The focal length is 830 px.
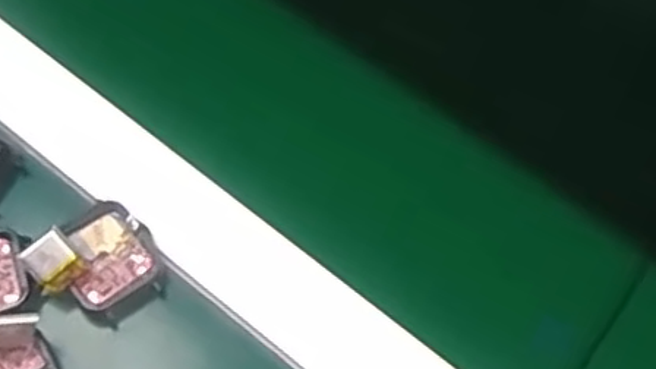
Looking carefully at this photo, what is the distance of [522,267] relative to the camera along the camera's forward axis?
1.792 ft

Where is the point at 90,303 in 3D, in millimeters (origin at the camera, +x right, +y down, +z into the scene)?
(-94, 47, 325)

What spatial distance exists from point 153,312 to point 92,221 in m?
0.139

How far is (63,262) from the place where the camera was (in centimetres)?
32.0

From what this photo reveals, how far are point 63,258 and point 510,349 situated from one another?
326 millimetres

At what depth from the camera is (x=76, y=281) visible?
0.327 metres

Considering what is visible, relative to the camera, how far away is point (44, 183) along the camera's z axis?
1.207 ft

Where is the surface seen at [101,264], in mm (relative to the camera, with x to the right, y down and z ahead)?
(-91, 32, 333)

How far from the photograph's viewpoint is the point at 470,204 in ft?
1.793

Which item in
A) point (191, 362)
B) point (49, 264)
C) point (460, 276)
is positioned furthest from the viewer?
point (460, 276)

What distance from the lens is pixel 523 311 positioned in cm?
54.5

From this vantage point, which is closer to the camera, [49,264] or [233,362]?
[49,264]

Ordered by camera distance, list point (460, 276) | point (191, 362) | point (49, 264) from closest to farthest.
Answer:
point (49, 264) → point (191, 362) → point (460, 276)

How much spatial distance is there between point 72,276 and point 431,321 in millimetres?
284

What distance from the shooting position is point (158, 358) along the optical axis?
47.9 centimetres

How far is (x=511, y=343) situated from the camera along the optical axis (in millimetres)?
546

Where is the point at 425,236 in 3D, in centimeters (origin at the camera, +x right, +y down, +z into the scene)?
(6.4, 3.4, 54.7)

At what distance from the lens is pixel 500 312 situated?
1.795 ft

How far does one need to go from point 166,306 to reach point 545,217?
0.249 metres

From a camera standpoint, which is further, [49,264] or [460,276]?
[460,276]

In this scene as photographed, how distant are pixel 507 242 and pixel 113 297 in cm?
29.9

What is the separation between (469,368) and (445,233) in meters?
0.091
